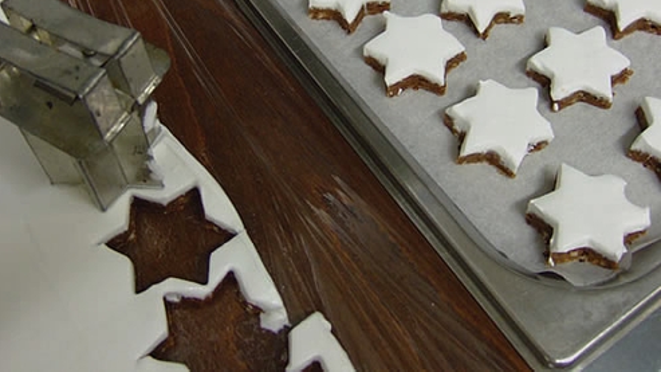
How far does the spot at (602, 222) lie from the point of view of this shot? I need it in centimeters. Answer: 45
How much more distant than the metal cookie cutter near (70, 90) is the iced cinnamon star cookie near (587, 219)? I need it in centimeters. Answer: 9
From the camera's point of view, which is nearer: the spot at (181, 231) or the spot at (385, 74)? Answer: spot at (181, 231)
